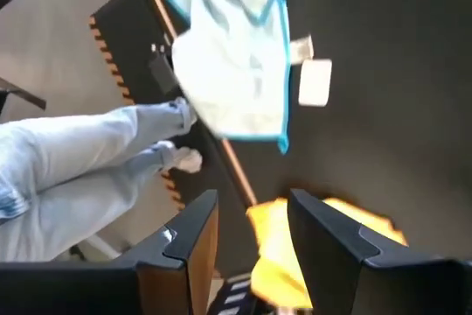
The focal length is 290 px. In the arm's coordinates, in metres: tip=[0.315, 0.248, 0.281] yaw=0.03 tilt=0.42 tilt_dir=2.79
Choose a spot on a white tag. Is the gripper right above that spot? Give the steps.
White tag: at (315, 80)
Going straight down, the gripper lands at: (326, 128)
Error right in the picture ≈ -0.017 m
Error up in the picture ≈ 0.060 m
Picture right, in the arm's axes = (cos(yaw), sin(yaw)) = (cos(0.03), sin(0.03)) = (1.000, 0.030)
Picture up, in the arm's axes = (-sin(yaw), cos(yaw)) = (-0.030, 1.000)
Move = error right * picture right + error up * picture up = -0.017 * (1.000, 0.030) + 0.060 * (-0.030, 1.000) = (-0.019, 0.059) m
Target = tip + move = (0.315, 0.248) + (-0.019, 0.059) = (0.296, 0.307) m
Distance to move = sqrt((-0.019)^2 + 0.059^2) = 0.062 m
Lined up (within 0.02 m)? 0.062 >= 0.02, so no
